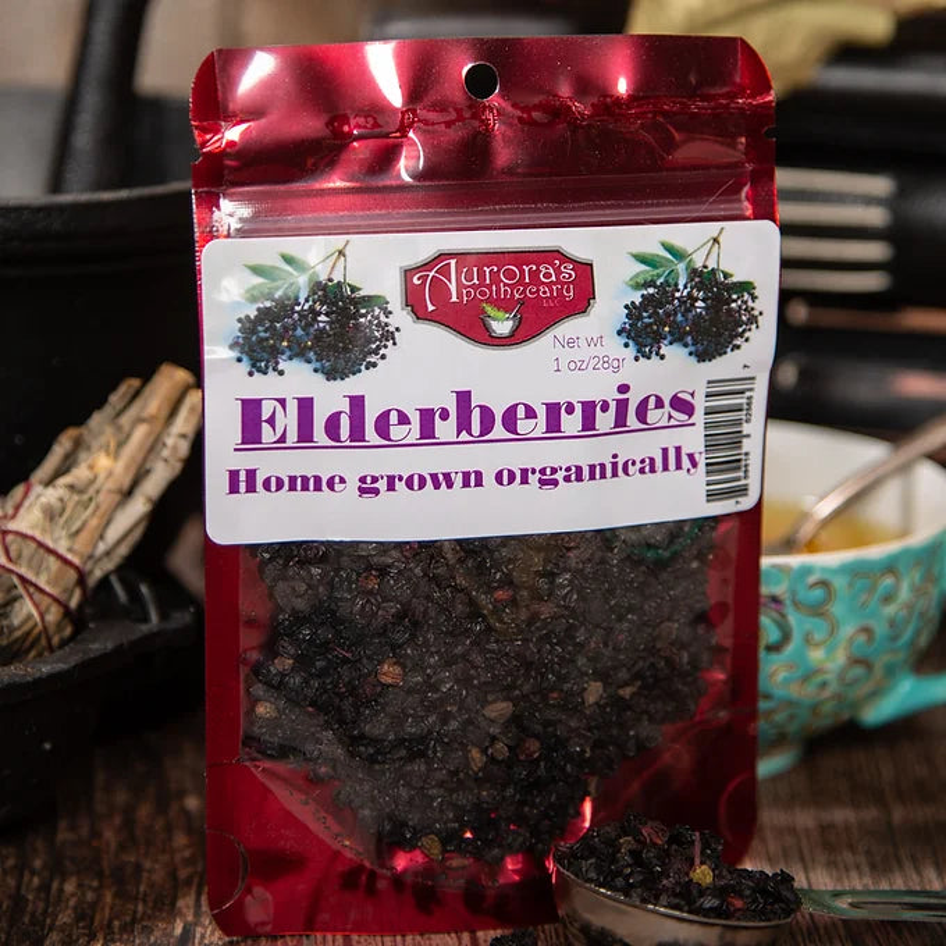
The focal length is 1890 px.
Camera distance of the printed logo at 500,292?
~0.336 meters
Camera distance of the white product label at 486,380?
~0.336 meters
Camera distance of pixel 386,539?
~0.338 meters
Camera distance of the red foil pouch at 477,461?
~0.338 meters
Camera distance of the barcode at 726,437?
~0.352 meters
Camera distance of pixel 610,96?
~0.341 meters
